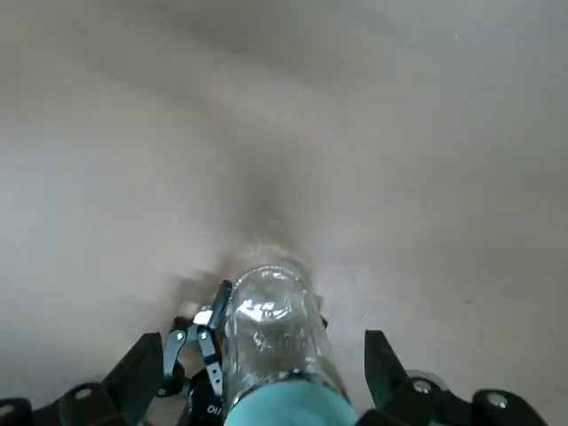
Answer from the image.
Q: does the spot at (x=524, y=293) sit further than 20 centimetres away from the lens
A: Yes.
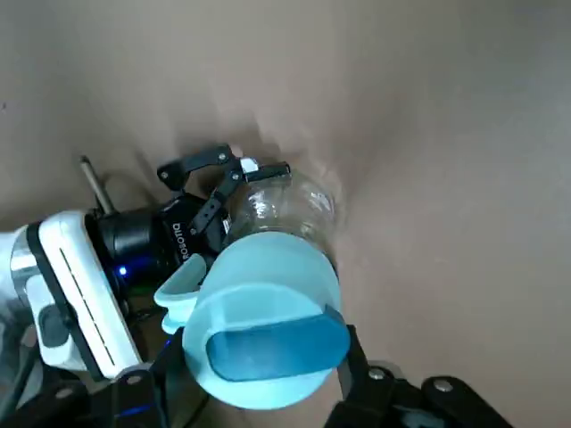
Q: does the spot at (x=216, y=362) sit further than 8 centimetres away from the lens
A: Yes.
